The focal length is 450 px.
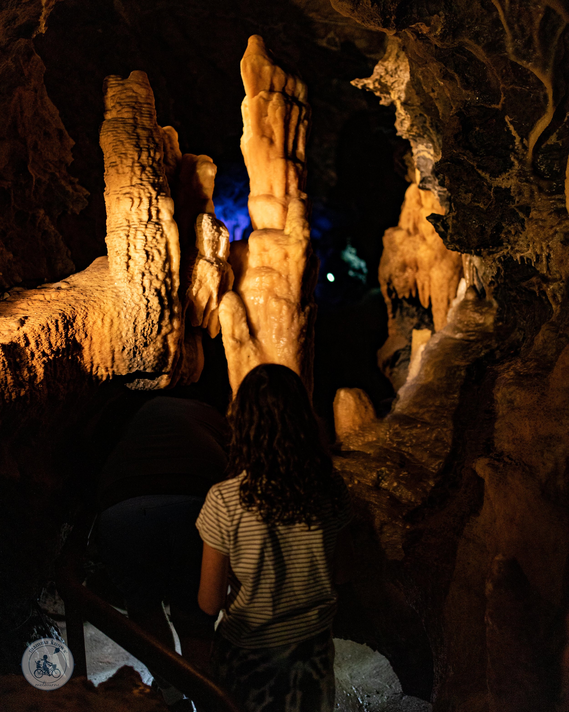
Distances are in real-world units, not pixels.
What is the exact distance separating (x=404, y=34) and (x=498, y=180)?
99cm

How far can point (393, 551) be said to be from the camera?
250cm

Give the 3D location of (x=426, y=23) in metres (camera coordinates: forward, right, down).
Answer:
(2.06, 0.65, -1.51)

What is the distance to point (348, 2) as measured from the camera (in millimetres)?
2031

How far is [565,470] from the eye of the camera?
1492mm

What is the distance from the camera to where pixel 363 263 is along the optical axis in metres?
8.32

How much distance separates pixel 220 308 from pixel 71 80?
2162 mm

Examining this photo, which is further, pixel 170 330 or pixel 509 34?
pixel 170 330

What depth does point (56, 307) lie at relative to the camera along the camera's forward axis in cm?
228

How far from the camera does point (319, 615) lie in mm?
1319

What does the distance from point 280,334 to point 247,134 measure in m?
1.57

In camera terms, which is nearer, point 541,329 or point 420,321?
point 541,329

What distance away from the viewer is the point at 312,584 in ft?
4.19

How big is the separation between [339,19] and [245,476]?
194 inches

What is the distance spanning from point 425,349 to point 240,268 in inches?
73.8

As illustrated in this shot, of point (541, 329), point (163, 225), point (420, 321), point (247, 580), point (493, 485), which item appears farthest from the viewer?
point (420, 321)

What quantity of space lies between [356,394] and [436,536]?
152 cm

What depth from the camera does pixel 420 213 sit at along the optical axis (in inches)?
210

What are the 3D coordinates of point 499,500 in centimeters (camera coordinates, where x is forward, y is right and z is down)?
(178, 85, 57)

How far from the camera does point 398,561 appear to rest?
2451 millimetres

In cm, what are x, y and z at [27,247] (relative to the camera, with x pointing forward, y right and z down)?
(300, -171, -72)

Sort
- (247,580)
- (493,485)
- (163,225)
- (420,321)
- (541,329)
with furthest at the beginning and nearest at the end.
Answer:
(420,321) > (163,225) > (541,329) > (493,485) > (247,580)

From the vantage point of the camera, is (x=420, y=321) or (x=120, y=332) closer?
(x=120, y=332)
